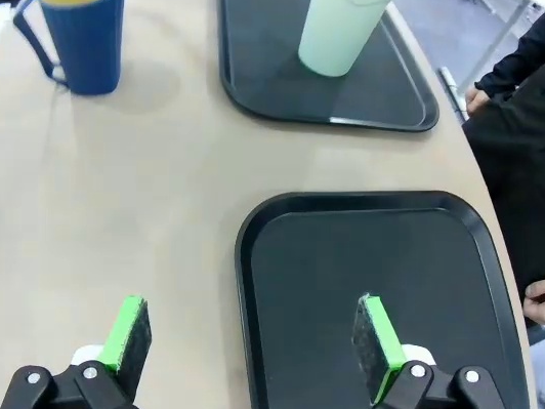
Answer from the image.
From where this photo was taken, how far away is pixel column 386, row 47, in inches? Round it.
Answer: roughly 19 in
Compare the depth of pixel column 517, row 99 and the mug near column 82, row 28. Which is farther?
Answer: pixel column 517, row 99
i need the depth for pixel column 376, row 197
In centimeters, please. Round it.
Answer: roughly 33 cm
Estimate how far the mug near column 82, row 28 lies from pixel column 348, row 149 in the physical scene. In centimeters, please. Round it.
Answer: roughly 27 cm
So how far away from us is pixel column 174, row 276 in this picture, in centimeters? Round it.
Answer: roughly 27 cm
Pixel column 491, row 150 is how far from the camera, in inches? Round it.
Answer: roughly 19 in
